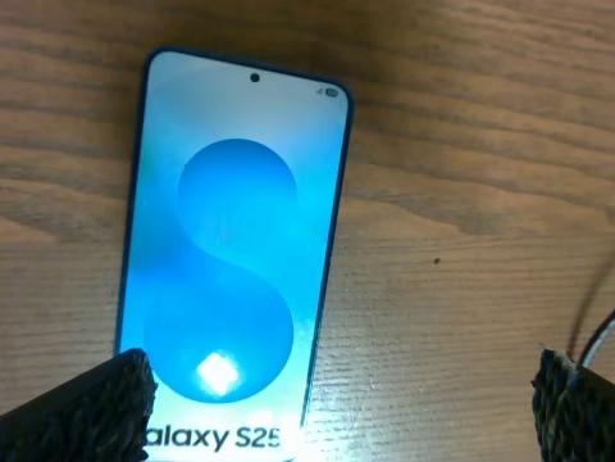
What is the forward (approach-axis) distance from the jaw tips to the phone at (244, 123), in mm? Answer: roughly 80 millimetres
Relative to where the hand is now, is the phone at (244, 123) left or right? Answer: left
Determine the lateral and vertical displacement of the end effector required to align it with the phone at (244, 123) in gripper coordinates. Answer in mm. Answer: left by 38 millimetres and up by 41 millimetres
